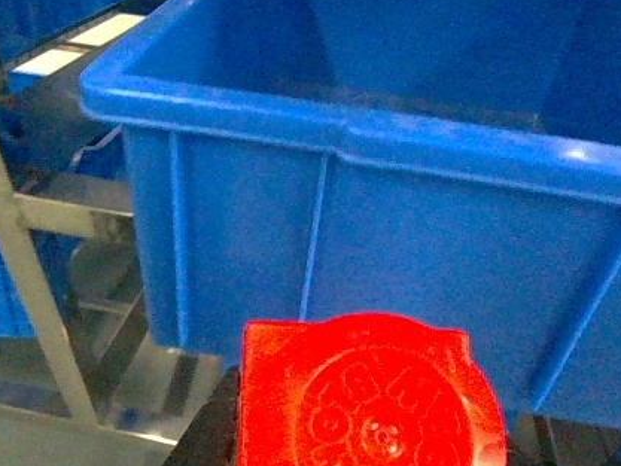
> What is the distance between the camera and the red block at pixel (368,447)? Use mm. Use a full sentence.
The distance between the lens and the red block at pixel (368,447) is 71 mm.
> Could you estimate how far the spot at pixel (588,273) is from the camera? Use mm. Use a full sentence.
Seen from the camera, the spot at pixel (588,273) lies at a depth of 271 mm.
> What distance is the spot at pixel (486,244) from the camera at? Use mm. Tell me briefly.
The spot at pixel (486,244) sits 267 mm from the camera.
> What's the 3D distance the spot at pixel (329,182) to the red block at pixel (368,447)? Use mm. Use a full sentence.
The direct distance between the spot at pixel (329,182) and the red block at pixel (368,447) works out to 193 mm.
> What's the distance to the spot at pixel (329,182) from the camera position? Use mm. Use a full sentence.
In this image, the depth of the spot at pixel (329,182) is roughly 258 mm.
